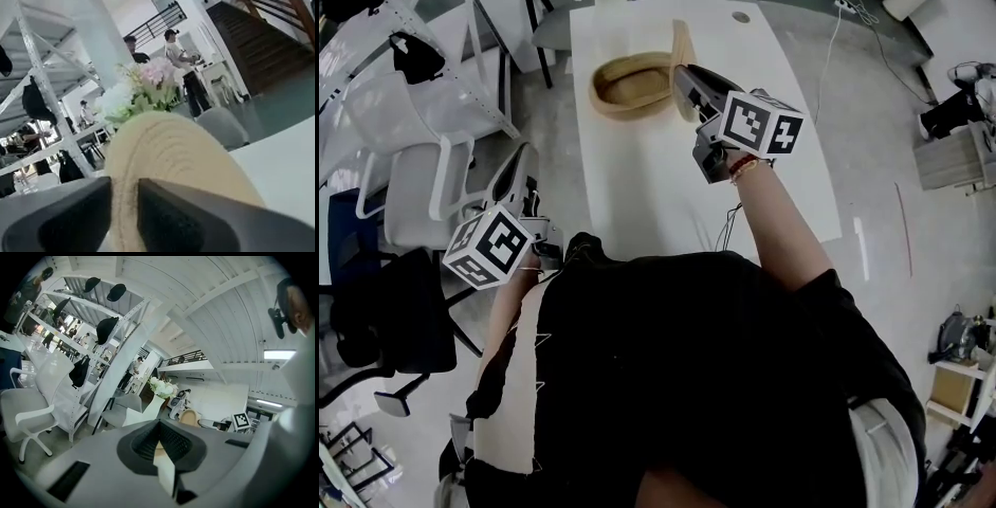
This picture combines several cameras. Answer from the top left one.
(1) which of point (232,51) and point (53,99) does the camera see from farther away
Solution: point (232,51)
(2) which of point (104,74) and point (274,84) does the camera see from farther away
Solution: point (274,84)
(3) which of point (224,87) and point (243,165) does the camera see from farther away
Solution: point (224,87)
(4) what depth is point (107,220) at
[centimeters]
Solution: ~10.7 cm
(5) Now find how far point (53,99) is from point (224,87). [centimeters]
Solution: ~269.3 cm
